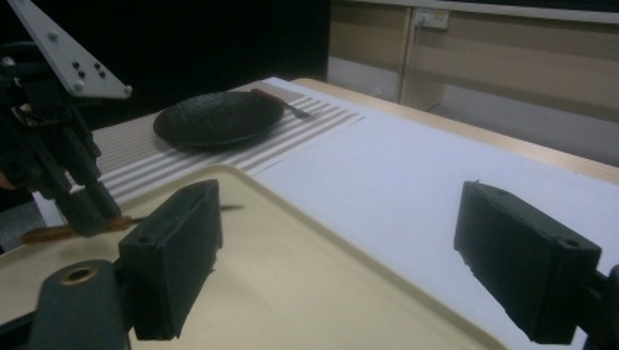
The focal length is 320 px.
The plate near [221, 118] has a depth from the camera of 54.9 centimetres.
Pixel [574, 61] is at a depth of 109.1 centimetres.
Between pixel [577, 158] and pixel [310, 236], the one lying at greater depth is pixel [577, 158].
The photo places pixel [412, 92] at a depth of 146.7 centimetres.
